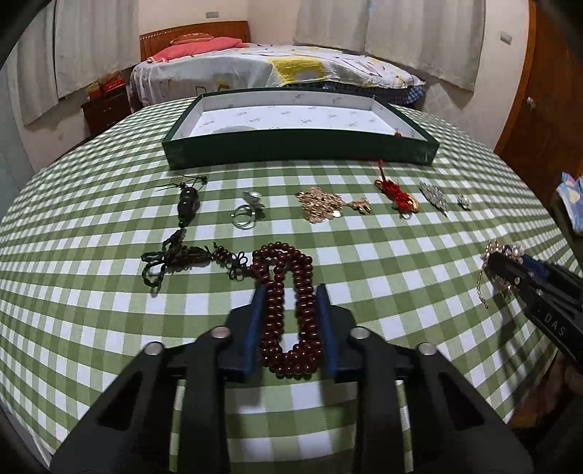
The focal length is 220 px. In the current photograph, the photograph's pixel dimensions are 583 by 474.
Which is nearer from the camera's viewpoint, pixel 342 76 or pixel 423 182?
pixel 423 182

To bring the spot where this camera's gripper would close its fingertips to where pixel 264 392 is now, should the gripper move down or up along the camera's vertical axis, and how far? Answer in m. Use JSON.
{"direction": "down", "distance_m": 0.044}

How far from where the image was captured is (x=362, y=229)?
0.553ft

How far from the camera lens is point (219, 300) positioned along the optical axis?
125mm

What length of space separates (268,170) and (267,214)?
6.2 centimetres

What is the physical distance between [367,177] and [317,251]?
112 mm

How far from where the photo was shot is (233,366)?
0.200 ft

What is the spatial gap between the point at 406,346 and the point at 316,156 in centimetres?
19.7

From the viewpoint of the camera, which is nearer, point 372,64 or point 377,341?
point 377,341

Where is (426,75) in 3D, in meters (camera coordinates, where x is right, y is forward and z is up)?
(1.010, 1.126, 1.192)

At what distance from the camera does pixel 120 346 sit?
95 mm

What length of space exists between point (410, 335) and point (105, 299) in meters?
0.20

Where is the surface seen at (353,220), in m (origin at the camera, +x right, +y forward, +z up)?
(0.050, 0.175, 0.012)

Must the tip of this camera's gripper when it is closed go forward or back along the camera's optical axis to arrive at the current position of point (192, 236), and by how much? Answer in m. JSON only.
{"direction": "forward", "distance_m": 0.024}

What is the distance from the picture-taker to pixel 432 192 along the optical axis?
0.688ft

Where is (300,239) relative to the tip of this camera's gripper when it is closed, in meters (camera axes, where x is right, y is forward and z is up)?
(0.006, 0.028, 0.032)

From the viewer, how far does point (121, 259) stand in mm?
136

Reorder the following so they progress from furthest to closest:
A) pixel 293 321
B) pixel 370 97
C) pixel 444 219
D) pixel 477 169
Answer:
pixel 370 97
pixel 477 169
pixel 444 219
pixel 293 321

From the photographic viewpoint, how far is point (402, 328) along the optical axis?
11.7 cm

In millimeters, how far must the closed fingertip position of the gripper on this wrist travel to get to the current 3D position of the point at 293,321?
17

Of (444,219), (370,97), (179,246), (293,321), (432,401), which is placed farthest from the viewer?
(370,97)

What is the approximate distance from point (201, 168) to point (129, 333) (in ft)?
0.56

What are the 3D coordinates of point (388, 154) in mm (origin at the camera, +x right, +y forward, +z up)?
(115, 236, 95)

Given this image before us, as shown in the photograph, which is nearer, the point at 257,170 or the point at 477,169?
the point at 257,170

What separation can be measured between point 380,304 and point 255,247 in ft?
0.30

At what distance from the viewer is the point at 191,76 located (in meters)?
0.71

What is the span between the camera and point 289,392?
93 mm
